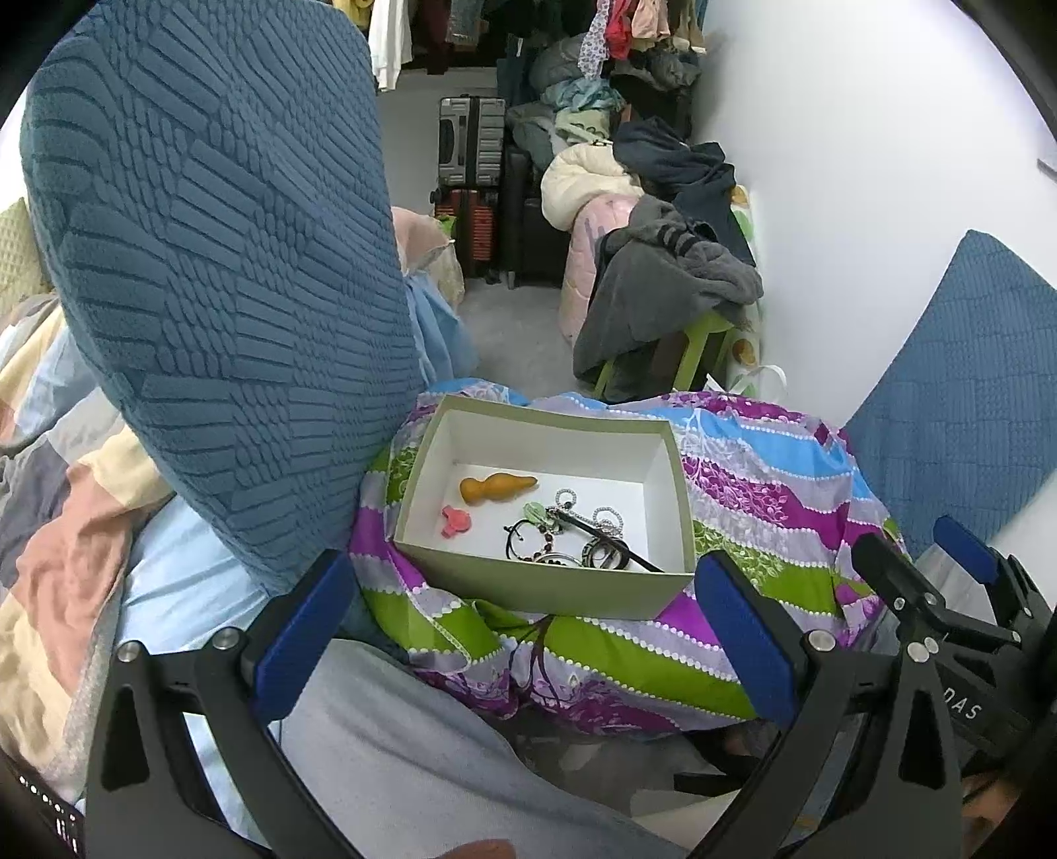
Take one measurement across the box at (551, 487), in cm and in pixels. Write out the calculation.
Real size ≈ 19.5 cm
Edge pixels: (537, 612), (560, 414)
Size in the image = √((560 − 537)² + (612 − 414)²) = 199 px
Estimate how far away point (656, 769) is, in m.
0.54
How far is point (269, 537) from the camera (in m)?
0.21
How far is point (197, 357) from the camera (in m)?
0.14
